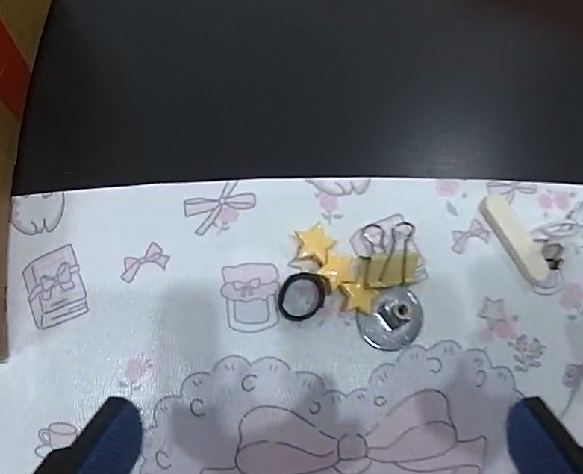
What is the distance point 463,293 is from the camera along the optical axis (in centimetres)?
25.8

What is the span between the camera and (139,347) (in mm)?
234

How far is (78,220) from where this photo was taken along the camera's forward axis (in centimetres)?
25.0

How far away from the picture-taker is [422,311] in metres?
0.253

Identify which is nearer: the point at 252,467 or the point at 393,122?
the point at 252,467

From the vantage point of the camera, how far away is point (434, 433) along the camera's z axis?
0.767ft

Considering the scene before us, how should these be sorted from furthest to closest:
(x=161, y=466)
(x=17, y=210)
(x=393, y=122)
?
(x=393, y=122), (x=17, y=210), (x=161, y=466)

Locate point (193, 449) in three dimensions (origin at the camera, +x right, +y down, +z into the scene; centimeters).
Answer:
(-5.3, 11.1, 22.1)

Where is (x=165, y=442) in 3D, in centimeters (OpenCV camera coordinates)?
(-6.9, 10.8, 22.1)

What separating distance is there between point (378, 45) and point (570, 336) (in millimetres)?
241

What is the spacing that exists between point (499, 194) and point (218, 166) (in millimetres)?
174

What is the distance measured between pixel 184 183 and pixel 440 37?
0.713ft

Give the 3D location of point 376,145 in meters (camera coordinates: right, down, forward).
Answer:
(0.053, -0.057, 0.280)

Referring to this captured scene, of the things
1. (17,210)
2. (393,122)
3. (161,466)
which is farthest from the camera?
(393,122)

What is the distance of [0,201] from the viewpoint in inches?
9.10

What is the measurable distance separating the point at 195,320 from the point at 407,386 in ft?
0.403

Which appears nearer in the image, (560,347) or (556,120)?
(560,347)

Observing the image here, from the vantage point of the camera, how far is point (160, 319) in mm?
239

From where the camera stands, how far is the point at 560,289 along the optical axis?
26.5 cm

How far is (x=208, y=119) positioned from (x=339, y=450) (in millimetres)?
208

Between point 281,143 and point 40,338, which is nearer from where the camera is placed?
point 40,338

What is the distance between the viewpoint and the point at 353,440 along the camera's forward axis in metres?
0.229

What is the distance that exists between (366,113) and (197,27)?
0.133m
